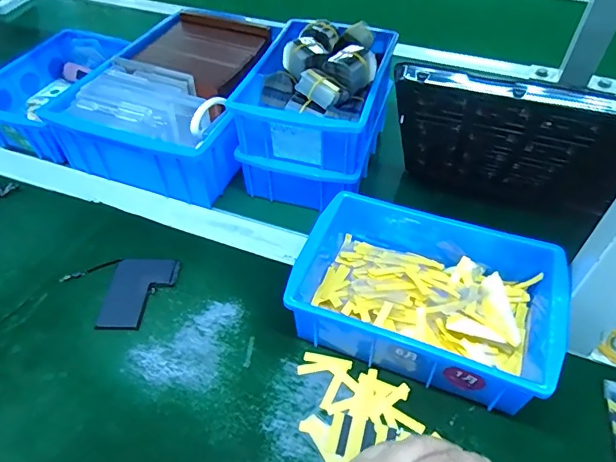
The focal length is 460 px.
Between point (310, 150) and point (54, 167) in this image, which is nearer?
point (310, 150)

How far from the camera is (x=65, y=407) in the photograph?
1.173ft

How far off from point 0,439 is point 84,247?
18.5 cm

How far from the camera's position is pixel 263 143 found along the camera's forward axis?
1.493 feet

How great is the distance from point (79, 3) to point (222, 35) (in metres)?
0.54

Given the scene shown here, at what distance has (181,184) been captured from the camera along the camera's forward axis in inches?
19.53

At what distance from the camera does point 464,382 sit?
334mm

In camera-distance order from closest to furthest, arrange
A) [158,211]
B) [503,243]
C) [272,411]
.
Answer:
1. [272,411]
2. [503,243]
3. [158,211]

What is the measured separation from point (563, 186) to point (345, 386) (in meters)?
0.31

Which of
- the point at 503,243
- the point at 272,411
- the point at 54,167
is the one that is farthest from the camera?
the point at 54,167

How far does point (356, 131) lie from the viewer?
0.41m

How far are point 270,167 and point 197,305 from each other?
15.7 centimetres

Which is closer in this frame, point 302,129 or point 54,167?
point 302,129

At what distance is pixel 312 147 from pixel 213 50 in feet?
1.15

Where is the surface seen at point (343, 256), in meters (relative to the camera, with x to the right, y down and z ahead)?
(0.034, 0.024, 0.431)

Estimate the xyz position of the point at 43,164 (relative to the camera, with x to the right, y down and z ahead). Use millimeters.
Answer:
(-324, -82, 564)

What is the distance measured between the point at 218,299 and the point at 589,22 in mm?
609

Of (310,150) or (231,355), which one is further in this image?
(310,150)

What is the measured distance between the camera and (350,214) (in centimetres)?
43.7

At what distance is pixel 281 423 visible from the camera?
1.149ft

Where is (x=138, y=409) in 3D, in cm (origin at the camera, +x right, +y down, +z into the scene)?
(-13.3, 13.9, 35.9)

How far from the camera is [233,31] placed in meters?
0.70

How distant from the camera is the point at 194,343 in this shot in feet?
1.30
